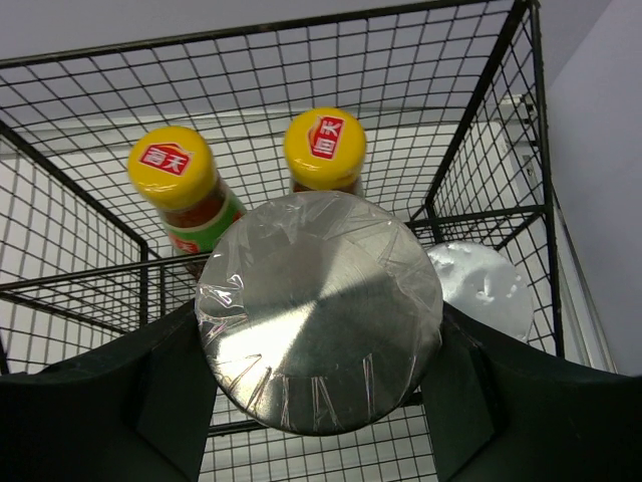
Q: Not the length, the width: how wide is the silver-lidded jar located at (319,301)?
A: About 6.2 centimetres.
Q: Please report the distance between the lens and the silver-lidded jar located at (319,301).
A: About 10.0 centimetres.
